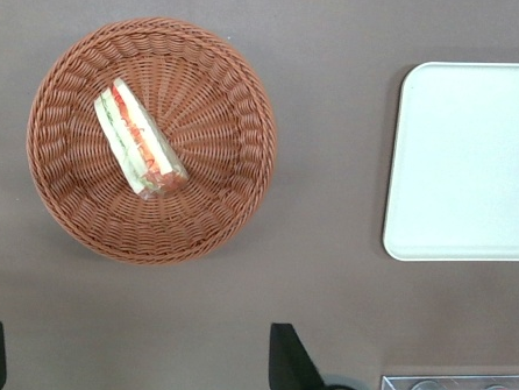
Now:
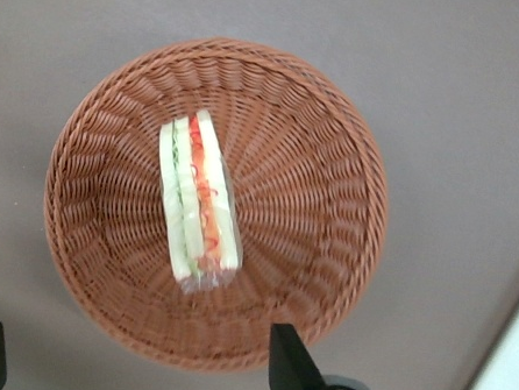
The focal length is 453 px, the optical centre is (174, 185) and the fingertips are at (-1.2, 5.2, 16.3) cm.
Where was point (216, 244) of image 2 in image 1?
[153, 161]
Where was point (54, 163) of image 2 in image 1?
[31, 157]
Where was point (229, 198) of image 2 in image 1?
[154, 130]
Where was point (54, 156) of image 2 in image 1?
[29, 152]
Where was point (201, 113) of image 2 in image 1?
[116, 81]
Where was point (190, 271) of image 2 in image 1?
[143, 185]
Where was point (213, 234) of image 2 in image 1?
[149, 156]
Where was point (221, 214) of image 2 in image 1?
[151, 142]
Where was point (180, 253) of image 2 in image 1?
[133, 176]
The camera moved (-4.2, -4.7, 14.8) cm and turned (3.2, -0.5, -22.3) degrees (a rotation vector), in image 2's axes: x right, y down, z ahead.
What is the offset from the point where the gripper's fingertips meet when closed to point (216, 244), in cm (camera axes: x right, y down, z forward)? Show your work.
Same point in image 1: (153, 161)
Lens distortion: small
Without the rotation = (153, 161) rotated by (-3.2, 0.5, 22.3) degrees = (163, 180)
Disparity in y = 180 - 244 = -64 px
Pixels from centre = 180 - 185 = -5 px
Depth = (focal length * move down - pixels from centre * move ahead) / disparity = (453 * (-4.7) - (-5) * 14.8) / (-64) = (-2129.1 - (-74)) / (-64) = -2055.1 / (-64) = 32.1 cm
Right of the camera = (x - centre x) * depth / focal length = (216 - 174) * 32.1 / 453 = 3.0 cm
Down from the camera = (y - centre y) * depth / focal length = (244 - 185) * 32.1 / 453 = 4.2 cm
From the fingertips = (right, down, depth) - fingertips = (3.0, 4.2, 32.1) - (-1.2, 5.2, 16.3) = (4.2, -1.0, 15.8) cm
Is that point where the fingertips would close? no
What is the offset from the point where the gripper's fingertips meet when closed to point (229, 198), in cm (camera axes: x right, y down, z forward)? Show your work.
Same point in image 1: (154, 130)
Lens distortion: small
Without the rotation = (154, 130) rotated by (-3.2, 0.5, 22.3) degrees = (175, 152)
Disparity in x = 175 - 229 = -54 px
Pixels from centre = 175 - 174 = 1 px
Depth = (focal length * move right - pixels from centre * move ahead) / disparity = (453 * (-4.2) - 1 * 14.8) / (-54) = (-1902.6 - 14.8) / (-54) = -1917.4 / (-54) = 35.5 cm
Right of the camera = (x - centre x) * depth / focal length = (229 - 174) * 35.5 / 453 = 4.3 cm
Down from the camera = (y - centre y) * depth / focal length = (198 - 185) * 35.5 / 453 = 1.0 cm
From the fingertips = (right, down, depth) - fingertips = (4.3, 1.0, 35.5) - (-1.2, 5.2, 16.3) = (5.5, -4.2, 19.2) cm
Is that point where the fingertips would close? no
